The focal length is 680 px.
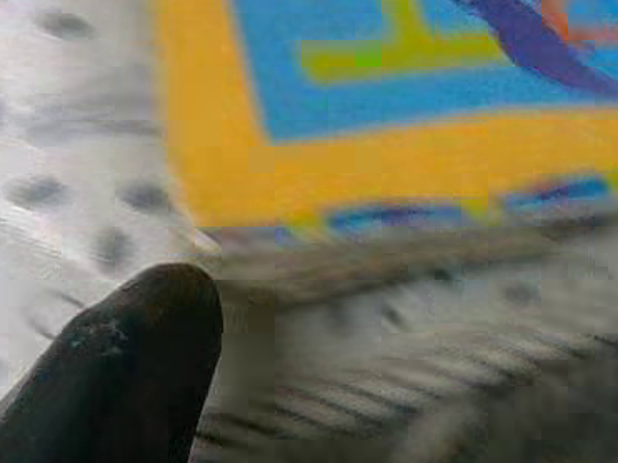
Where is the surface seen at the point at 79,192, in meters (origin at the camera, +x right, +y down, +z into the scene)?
(-0.037, -0.006, 0.116)

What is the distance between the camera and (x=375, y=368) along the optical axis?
106mm

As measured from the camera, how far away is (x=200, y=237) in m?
0.110

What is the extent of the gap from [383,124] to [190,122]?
31 millimetres

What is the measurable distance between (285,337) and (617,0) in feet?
0.286

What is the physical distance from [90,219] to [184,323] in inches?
1.37

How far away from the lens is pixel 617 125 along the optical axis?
0.113 metres

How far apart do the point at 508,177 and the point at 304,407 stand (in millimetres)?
50

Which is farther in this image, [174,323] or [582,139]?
[582,139]

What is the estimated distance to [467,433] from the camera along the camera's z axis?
0.111 m

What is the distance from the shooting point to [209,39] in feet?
0.385

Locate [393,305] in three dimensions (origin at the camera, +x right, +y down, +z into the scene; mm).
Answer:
(14, 12, 109)

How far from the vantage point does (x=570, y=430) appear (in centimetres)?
11.5

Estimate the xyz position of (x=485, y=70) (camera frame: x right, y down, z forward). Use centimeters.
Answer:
(3.0, -2.7, 11.4)

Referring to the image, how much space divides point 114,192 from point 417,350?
5.5 cm

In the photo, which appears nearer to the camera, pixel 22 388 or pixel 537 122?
pixel 22 388

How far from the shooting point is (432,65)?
0.371 ft

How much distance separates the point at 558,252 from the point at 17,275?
87mm

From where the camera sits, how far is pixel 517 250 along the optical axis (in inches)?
4.31

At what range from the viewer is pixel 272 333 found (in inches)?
4.29
